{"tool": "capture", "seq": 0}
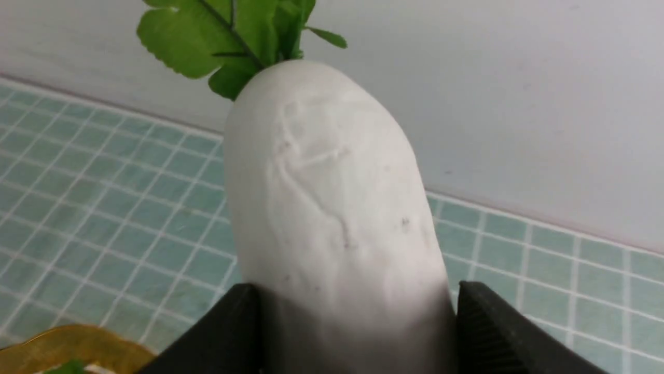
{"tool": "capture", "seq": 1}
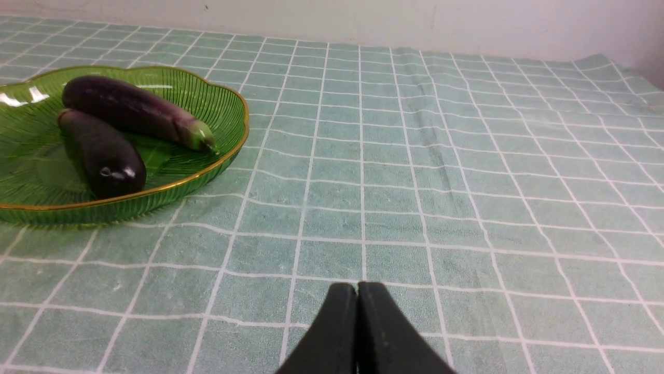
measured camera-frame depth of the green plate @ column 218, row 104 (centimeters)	45.7
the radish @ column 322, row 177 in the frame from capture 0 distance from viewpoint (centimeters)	9.6
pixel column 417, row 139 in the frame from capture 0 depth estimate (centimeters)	47.8
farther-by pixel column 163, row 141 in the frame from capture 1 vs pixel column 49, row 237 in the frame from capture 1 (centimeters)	11.4
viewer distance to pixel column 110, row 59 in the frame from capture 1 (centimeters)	61.3
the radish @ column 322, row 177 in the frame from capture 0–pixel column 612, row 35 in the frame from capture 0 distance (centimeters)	30.8
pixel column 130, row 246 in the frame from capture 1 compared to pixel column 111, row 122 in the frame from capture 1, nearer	pixel column 130, row 246 in the frame from capture 1
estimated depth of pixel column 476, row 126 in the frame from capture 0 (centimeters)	43.3
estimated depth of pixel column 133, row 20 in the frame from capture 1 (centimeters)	73.2
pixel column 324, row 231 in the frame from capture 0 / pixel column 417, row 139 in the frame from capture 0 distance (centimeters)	39.9
